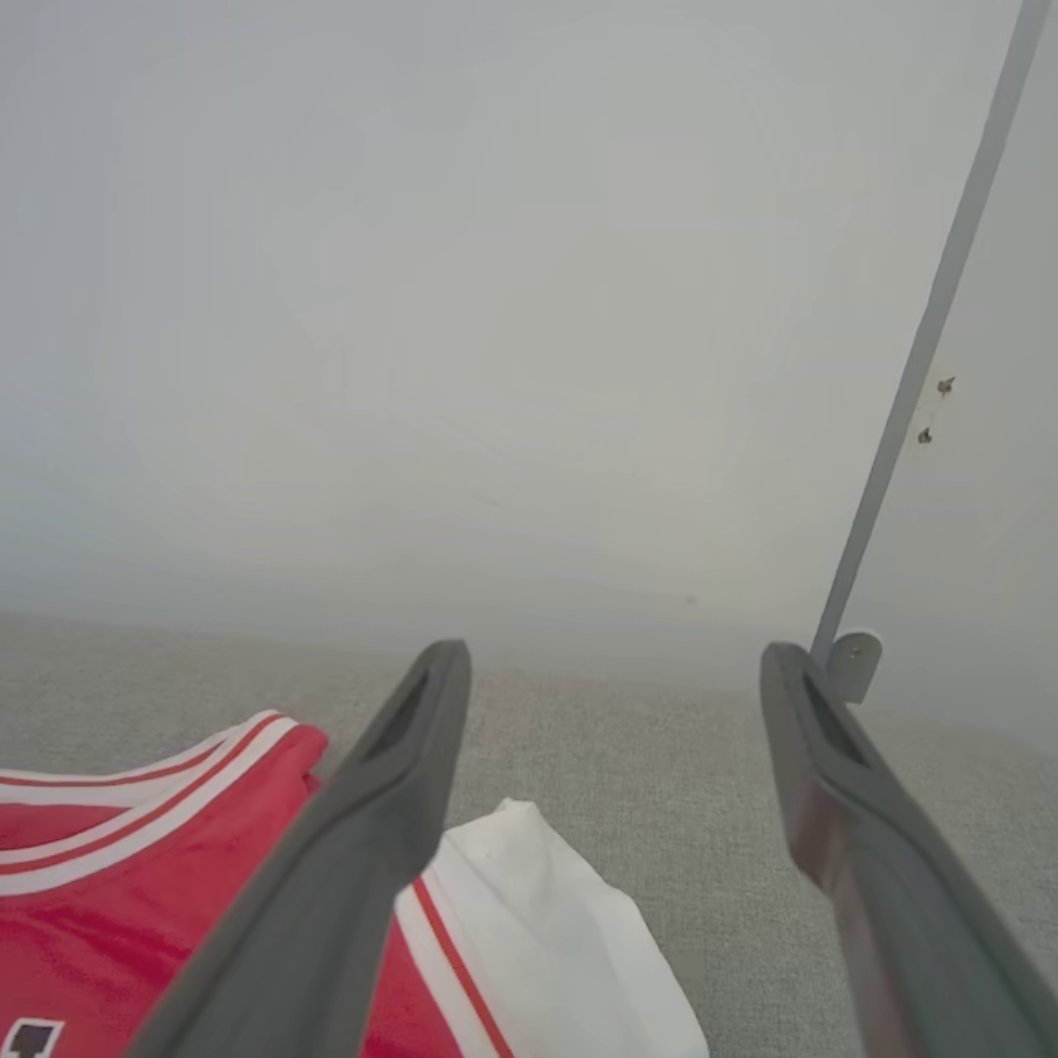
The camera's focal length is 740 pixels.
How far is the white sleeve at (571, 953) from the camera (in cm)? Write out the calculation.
True size ≈ 7.3 cm
Edges: (447, 1020), (640, 917)
Size in the image = sqrt((640 - 447)^2 + (1020 - 917)^2) = 219 px
Distance = focal length * true size / size in the image = 740 * 7.3 / 219 = 24.7 cm
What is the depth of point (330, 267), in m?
0.41
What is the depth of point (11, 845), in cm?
25.6
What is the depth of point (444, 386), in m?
0.44
